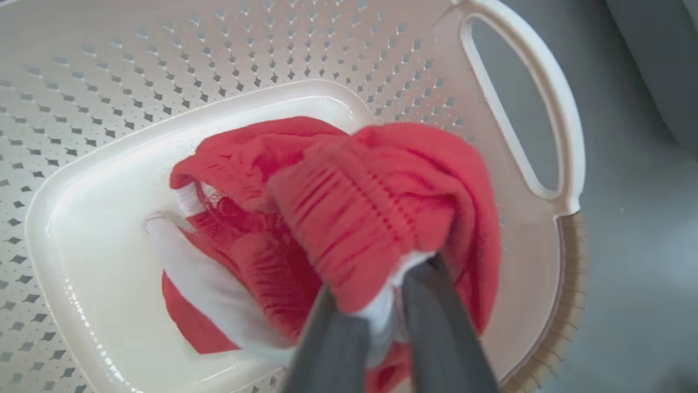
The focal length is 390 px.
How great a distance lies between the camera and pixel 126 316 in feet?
0.865

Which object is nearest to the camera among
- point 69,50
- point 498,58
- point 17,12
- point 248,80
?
point 17,12

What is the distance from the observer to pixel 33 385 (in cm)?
21.7

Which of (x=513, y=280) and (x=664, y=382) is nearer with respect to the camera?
(x=513, y=280)

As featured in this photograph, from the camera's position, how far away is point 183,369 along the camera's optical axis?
265 millimetres

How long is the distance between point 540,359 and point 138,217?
253 mm

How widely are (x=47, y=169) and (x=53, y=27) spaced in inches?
4.40

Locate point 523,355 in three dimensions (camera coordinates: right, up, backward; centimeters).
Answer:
(7.3, -6.7, -15.4)

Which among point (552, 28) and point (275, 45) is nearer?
point (275, 45)

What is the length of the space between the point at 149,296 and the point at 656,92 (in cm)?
43.2

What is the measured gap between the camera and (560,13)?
13.78 inches

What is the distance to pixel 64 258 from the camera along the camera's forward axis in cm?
26.1

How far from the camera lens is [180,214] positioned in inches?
10.43

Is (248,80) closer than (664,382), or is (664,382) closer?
(248,80)

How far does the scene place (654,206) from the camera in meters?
0.349

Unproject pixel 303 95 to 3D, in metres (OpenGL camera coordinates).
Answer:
(-0.032, 0.074, -0.285)

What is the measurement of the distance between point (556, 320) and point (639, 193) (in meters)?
0.286

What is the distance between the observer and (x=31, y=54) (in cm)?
17.9

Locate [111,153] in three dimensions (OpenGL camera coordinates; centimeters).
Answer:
(-15.3, 2.8, -26.5)

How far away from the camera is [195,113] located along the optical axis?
27.2 centimetres

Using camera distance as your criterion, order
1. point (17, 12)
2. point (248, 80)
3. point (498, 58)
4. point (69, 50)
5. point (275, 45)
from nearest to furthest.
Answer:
point (17, 12), point (69, 50), point (275, 45), point (248, 80), point (498, 58)

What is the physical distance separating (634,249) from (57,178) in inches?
18.72

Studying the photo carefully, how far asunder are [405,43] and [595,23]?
0.916 ft
